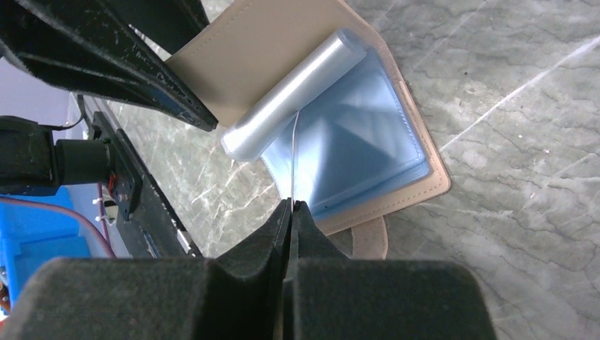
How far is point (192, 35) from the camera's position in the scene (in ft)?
0.473

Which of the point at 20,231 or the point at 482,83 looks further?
the point at 20,231

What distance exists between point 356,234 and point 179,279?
0.154 metres

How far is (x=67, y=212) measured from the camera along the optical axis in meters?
0.385

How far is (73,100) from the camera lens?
607 millimetres

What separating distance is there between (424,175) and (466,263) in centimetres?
4.4

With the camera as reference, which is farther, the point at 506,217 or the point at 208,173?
the point at 208,173

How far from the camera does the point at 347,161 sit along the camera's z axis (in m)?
0.172

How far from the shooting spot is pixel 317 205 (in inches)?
7.40

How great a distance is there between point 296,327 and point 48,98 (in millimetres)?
790

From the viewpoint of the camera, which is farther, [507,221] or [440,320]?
[507,221]

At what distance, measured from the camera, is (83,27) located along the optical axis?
101mm

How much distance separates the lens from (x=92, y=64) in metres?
0.127

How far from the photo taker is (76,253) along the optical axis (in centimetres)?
56.1

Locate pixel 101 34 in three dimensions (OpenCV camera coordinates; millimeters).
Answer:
(-71, -47, 106)

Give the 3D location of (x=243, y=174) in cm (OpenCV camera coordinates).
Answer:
(-5.0, 0.5, 24.9)

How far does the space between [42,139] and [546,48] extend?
1.595ft
